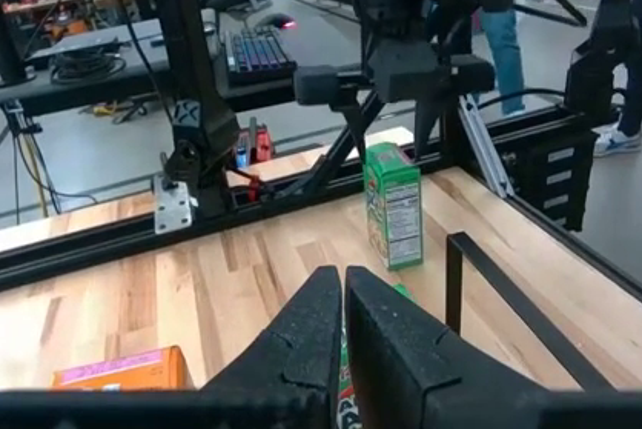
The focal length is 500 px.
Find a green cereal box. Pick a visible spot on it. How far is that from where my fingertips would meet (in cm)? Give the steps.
Where the fingertips would meet: at (342, 287), depth ≈ 11.0 cm
Green cereal box: at (392, 177), depth ≈ 50.1 cm
Forward = object depth - fingertip depth = 50.1 - 11.0 = 39.1 cm
Right of the fingertips ≈ 8.6 cm
Down from the fingertips ≈ -4.2 cm
Total distance = sqrt(forward^2 + right^2 + down^2) = sqrt(39.1^2 + 8.6^2 + (-4.2)^2) = 40.3 cm
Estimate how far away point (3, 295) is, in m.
0.632
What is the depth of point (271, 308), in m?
0.539
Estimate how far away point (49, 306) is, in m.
0.598
